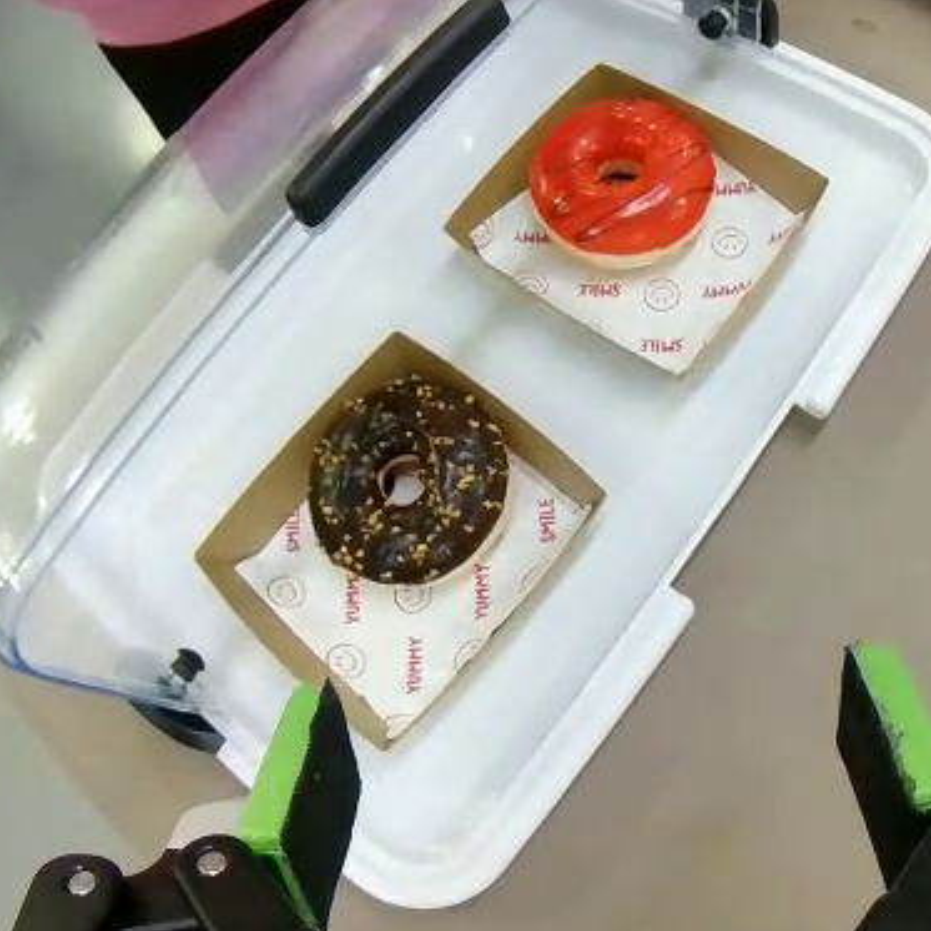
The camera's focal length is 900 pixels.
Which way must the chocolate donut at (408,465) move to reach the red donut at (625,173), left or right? right
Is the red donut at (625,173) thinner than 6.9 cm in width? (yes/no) no
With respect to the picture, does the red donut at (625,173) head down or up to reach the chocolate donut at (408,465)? down
